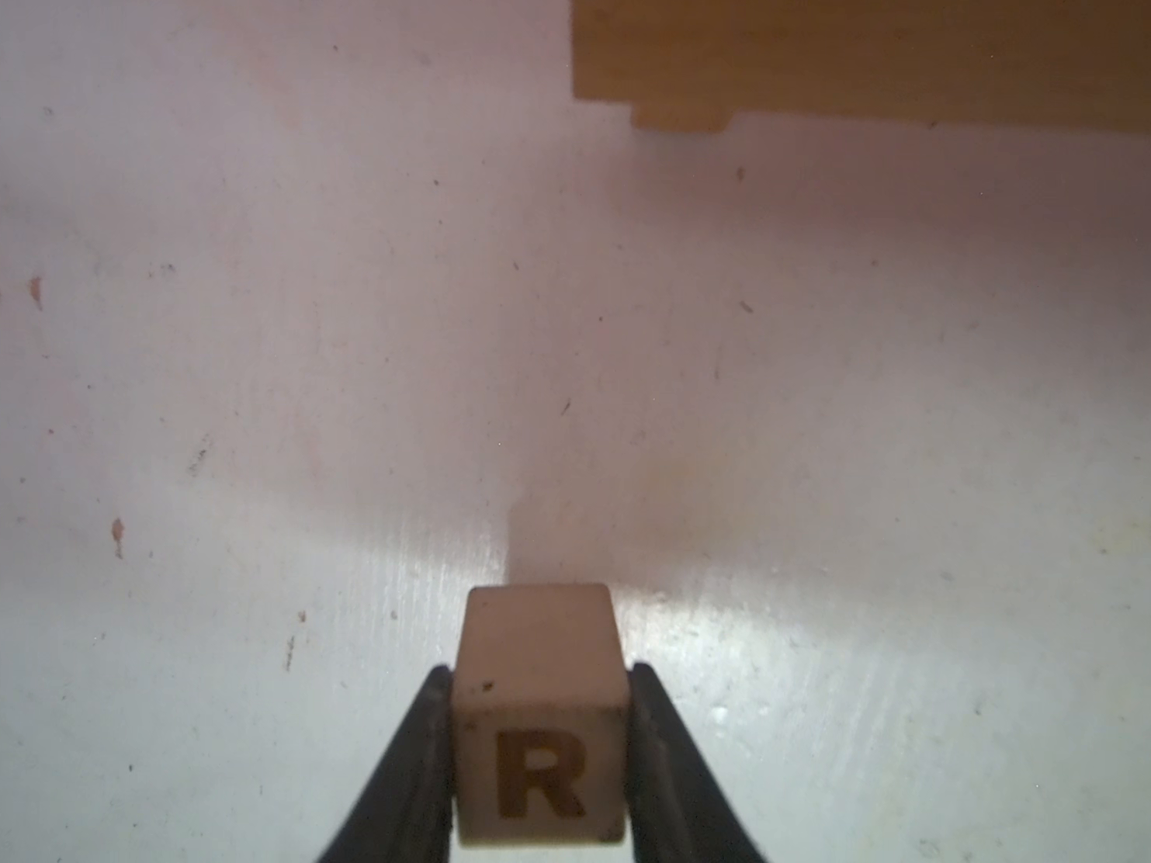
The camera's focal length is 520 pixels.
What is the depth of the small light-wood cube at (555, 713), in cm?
8.0
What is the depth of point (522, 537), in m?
0.12
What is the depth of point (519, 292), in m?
0.12
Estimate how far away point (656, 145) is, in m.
0.11
